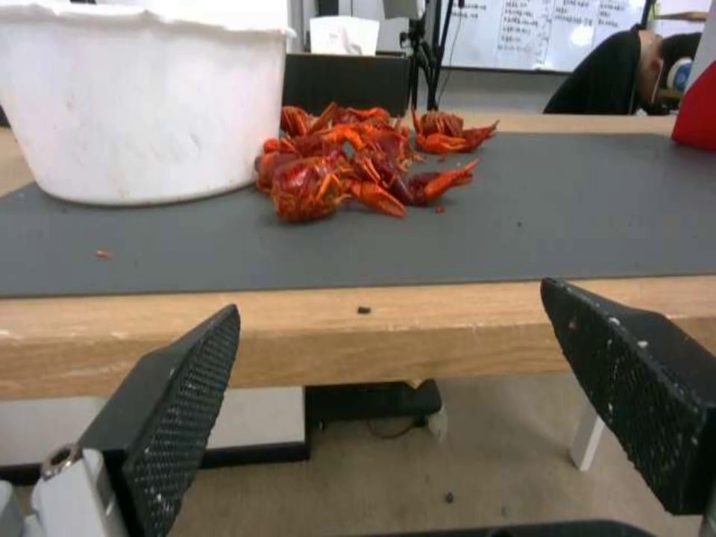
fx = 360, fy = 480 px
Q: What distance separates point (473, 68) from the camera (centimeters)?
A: 250.3 centimeters
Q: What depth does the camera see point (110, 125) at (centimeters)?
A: 24.0 centimeters
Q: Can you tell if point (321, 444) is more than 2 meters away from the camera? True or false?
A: false
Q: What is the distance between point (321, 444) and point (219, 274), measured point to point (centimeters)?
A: 100.6 centimeters
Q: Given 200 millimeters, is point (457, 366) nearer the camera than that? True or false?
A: true
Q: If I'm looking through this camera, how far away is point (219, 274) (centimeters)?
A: 18.8 centimeters
